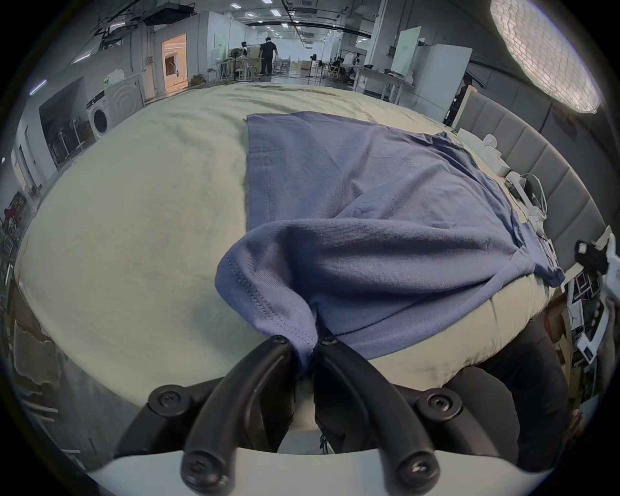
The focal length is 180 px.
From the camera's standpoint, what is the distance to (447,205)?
0.197 metres

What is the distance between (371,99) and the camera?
2.112ft

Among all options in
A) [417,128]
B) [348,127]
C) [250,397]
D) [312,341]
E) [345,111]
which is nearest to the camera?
[250,397]

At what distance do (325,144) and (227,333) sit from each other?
24.0cm

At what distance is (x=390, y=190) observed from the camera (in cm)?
17.4

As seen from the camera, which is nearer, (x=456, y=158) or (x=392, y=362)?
(x=392, y=362)

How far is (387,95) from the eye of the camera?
3218mm

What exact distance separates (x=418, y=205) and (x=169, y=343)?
0.255 meters

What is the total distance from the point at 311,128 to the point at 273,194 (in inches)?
6.80

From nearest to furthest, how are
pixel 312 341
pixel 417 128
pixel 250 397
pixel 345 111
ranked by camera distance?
pixel 250 397, pixel 312 341, pixel 345 111, pixel 417 128

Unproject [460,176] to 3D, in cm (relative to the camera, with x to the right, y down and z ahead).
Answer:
(30.7, -14.8, 27.4)

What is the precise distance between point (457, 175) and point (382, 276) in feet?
1.105

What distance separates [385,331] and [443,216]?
0.161 m

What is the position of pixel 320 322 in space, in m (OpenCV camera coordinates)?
(0.006, 0.046, 0.108)

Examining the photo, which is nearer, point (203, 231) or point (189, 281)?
point (189, 281)

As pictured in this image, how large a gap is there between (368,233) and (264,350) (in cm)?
9.1

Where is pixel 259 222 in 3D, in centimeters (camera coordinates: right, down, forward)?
(-3.9, -2.0, 13.8)

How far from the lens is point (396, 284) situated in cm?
11.6

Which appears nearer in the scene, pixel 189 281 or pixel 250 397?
pixel 250 397

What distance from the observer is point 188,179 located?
0.524 feet

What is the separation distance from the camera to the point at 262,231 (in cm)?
10.2

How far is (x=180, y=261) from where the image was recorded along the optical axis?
0.367 feet

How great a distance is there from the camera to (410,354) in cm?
10.4
